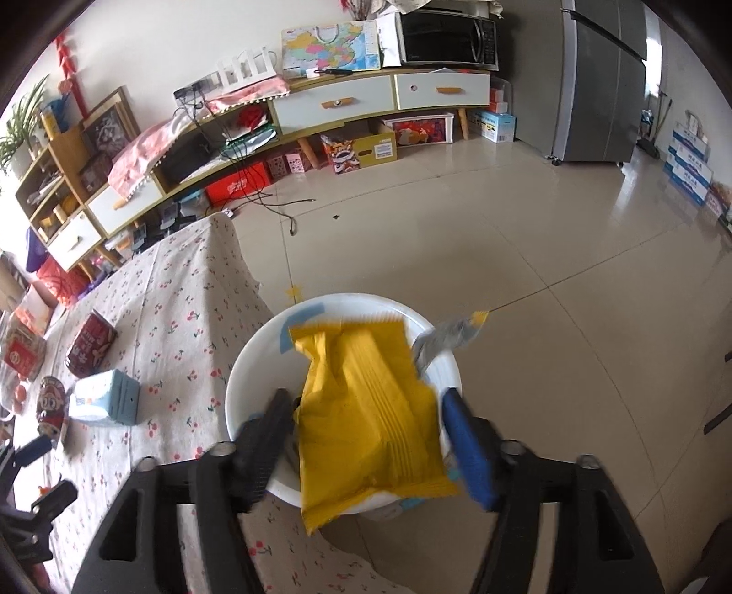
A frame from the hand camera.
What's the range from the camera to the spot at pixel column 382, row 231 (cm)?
77.9 cm.
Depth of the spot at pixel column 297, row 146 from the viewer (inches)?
40.1 in.
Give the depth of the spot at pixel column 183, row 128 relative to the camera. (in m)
0.691 m.
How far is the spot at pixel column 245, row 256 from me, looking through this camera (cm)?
81.3 cm.
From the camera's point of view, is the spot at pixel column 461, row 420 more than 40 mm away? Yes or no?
Yes.
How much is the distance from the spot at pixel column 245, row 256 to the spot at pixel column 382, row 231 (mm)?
432 mm.
